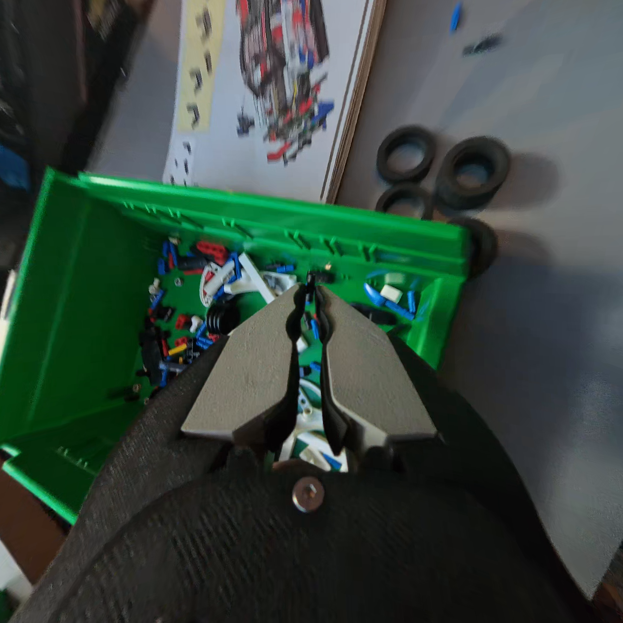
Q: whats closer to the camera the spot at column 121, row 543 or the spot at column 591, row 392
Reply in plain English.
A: The spot at column 121, row 543, by the look of it.
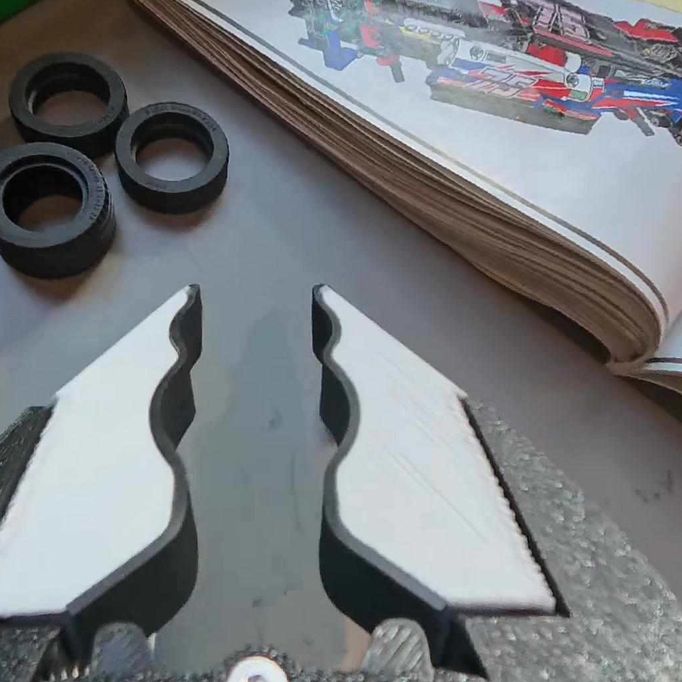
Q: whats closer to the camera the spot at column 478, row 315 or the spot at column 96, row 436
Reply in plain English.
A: The spot at column 96, row 436, by the look of it.
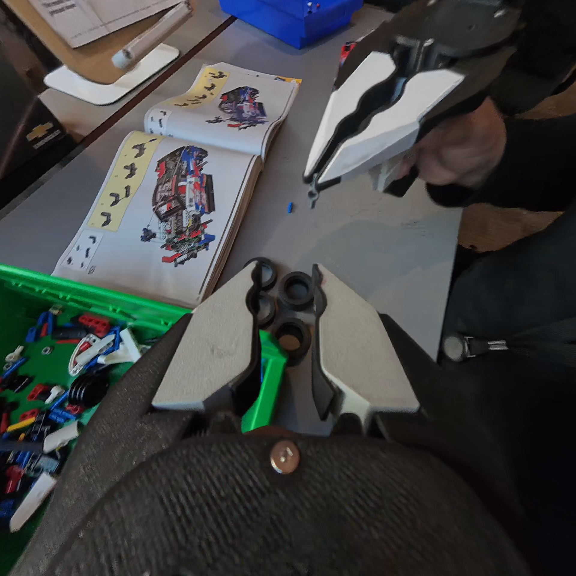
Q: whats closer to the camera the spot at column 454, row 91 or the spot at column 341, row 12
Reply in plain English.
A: The spot at column 454, row 91, by the look of it.
